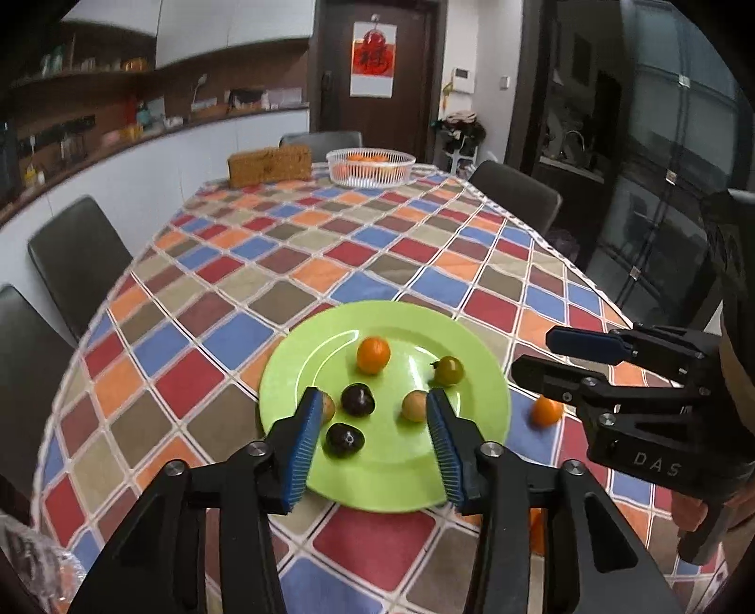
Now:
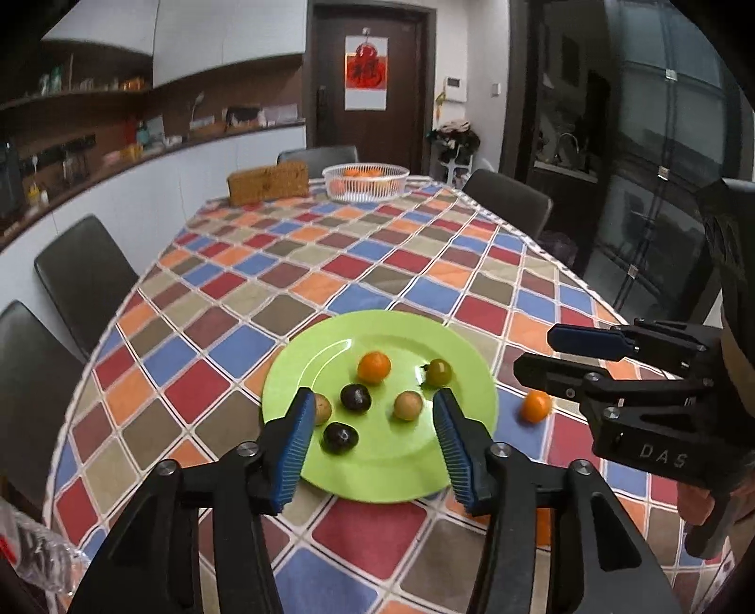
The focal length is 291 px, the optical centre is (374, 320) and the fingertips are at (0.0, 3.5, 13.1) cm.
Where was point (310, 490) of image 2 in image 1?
[311, 497]
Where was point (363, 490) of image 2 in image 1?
[367, 498]
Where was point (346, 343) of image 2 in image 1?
[350, 335]
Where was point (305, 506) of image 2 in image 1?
[305, 514]
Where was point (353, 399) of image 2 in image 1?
[357, 399]
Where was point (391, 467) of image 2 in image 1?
[397, 472]
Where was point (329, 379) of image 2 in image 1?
[331, 373]
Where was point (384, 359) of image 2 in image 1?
[383, 348]
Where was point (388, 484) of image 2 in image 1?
[394, 491]
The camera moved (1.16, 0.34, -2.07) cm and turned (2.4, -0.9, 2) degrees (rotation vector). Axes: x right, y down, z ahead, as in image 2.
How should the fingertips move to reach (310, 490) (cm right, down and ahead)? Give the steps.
Same point in image 1: (311, 497)
Lens distortion: large, but it has little effect on this depth
With the camera's turn undone = (311, 497) rotated by (-2.4, 0.9, -2) degrees = (321, 516)
Parallax in y = 516 - 490 = 26 px
Pixels from centre = 516 - 320 = 196 px
Depth = (focal length × move down - pixels from centre × move ahead) / parallax = (291 × 0.34 - 196 × (-2.07)) / 26 = (98.94 - (-405.72)) / 26 = 504.66 / 26 = 19.4 cm
Right of the camera ≈ -4.9 cm
Down from the camera ≈ 13.2 cm
Offset = (right, down, depth) - fingertips = (-4.9, 13.2, 19.4) - (0.0, 3.5, 13.1) = (-4.9, 9.7, 6.3) cm
Is that point where the fingertips would close? no
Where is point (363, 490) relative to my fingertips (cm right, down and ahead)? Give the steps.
Same point in image 1: (367, 498)
Lens distortion: too large to triangulate
Depth by eye ≈ 18.6 cm
Right of the camera ≈ -0.8 cm
Down from the camera ≈ 12.4 cm
Offset = (right, down, depth) - fingertips = (-0.8, 12.4, 18.6) - (0.0, 3.5, 13.1) = (-0.8, 8.9, 5.5) cm
Is that point where the fingertips would close? no
